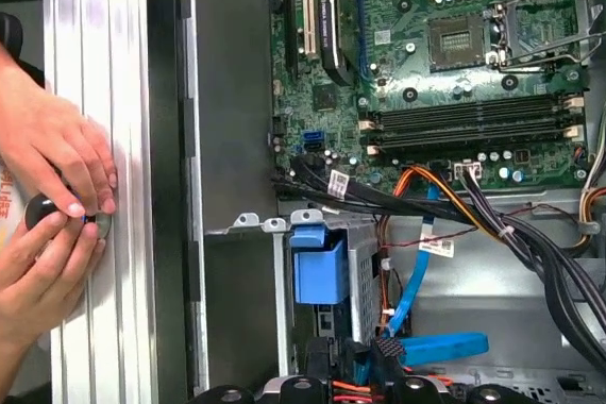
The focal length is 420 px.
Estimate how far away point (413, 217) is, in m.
0.302
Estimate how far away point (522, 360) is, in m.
0.327
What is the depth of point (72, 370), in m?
0.458
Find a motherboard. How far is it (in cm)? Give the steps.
Pixel: (434, 51)
Endpoints: (272, 63), (583, 63)
Apparent size = 583 - 272 = 311 px
True size: about 24.6 cm
Distance from the camera = focal length * true size / apparent size = 420 * 24.6 / 311 = 33.2 cm
